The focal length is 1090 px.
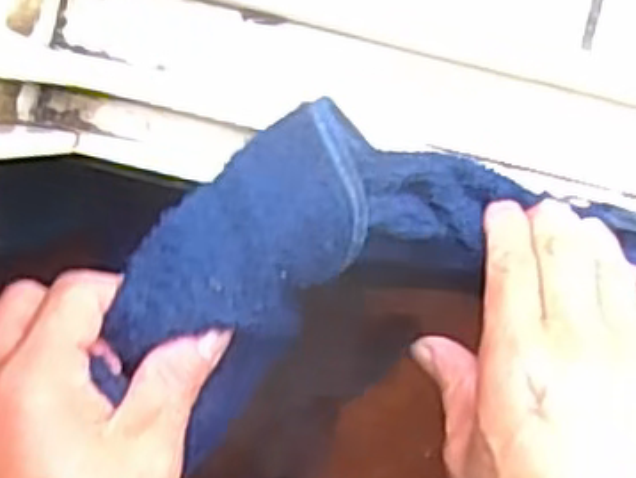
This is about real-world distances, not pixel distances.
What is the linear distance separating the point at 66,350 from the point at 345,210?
10.4cm

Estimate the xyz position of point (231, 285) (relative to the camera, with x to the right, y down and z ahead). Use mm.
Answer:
(-28, 15, 363)

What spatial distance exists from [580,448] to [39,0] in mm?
249

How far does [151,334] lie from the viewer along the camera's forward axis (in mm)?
358

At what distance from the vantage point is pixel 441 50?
0.44m

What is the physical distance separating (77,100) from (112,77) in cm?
2.4

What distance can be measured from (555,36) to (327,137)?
11.7 centimetres

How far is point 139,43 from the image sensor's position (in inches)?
16.86

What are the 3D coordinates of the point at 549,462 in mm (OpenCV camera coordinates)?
(71, 68, 326)

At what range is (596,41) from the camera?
0.44 m

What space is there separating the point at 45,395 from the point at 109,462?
2.7 cm

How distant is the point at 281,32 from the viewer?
0.42 m

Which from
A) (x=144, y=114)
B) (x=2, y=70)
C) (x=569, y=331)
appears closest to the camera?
(x=569, y=331)

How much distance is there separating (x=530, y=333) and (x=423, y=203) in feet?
0.23

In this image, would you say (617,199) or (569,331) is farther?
(617,199)

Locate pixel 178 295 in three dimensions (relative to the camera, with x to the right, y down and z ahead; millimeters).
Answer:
(-46, 19, 360)

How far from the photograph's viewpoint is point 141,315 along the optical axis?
359mm

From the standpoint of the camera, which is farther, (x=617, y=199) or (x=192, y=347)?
(x=617, y=199)

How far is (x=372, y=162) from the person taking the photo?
384 millimetres

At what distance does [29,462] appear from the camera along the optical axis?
32.0 centimetres

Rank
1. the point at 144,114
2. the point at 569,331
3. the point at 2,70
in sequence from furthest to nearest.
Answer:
the point at 144,114 → the point at 2,70 → the point at 569,331

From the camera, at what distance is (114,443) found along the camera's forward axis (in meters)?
0.33

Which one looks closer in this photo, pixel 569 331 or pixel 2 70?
pixel 569 331
